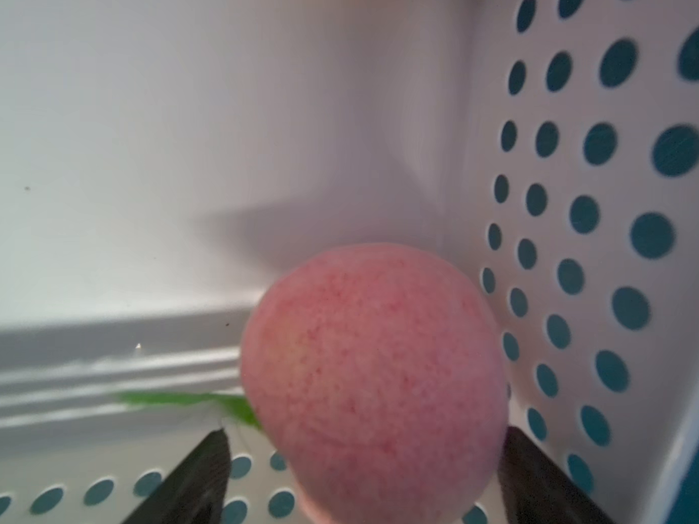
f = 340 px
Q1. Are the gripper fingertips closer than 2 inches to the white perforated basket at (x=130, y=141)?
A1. no

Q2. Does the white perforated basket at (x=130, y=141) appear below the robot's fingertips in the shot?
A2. no

